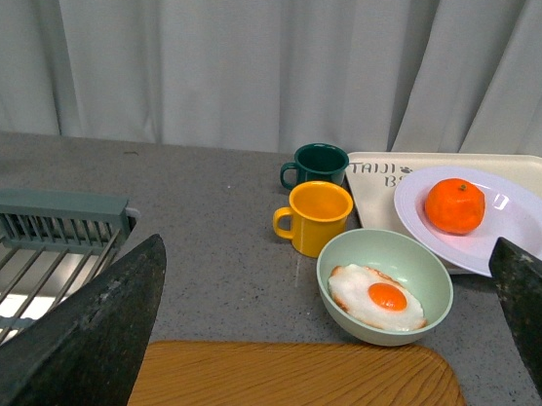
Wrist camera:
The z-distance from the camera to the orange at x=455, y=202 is 49.3 centimetres.
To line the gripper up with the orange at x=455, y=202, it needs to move 20.2 centimetres right.
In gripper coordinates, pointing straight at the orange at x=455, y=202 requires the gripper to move down.
